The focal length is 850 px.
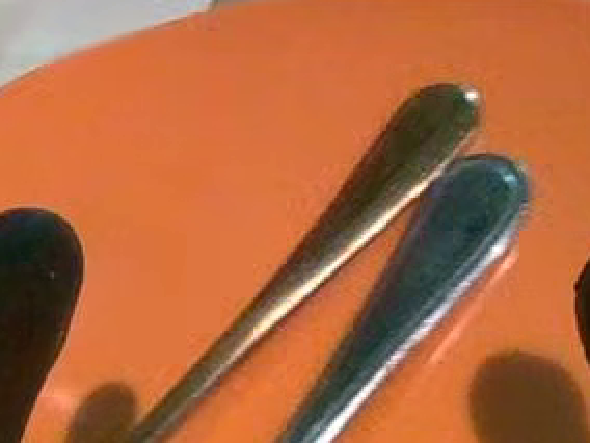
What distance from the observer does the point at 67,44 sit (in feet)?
0.915

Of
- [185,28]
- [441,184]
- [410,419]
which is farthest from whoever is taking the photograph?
[185,28]

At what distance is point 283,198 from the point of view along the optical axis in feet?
0.602

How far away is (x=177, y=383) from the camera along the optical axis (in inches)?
6.53

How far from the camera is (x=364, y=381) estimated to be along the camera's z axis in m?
0.149

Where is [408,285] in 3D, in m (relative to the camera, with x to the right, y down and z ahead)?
(0.021, 0.012, 0.156)

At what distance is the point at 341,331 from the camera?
159 mm

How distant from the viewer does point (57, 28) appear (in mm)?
288

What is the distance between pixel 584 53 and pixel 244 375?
0.295 ft

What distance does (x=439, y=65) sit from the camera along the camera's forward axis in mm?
180

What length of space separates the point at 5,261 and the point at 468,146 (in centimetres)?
10.6

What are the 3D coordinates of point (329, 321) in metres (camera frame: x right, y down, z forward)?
(0.006, 0.019, 0.161)

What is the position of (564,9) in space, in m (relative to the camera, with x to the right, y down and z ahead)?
(0.053, -0.042, 0.166)

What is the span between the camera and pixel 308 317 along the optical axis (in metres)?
0.164

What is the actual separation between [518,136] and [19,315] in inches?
4.27

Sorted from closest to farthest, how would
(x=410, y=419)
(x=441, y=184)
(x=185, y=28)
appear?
(x=410, y=419), (x=441, y=184), (x=185, y=28)

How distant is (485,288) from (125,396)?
75 millimetres

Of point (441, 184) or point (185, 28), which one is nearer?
point (441, 184)

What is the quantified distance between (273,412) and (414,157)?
5.8 cm

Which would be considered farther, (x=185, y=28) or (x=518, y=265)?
(x=185, y=28)

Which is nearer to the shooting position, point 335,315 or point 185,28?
point 335,315

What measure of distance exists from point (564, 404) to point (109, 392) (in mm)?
90

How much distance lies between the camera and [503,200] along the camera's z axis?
0.157 meters
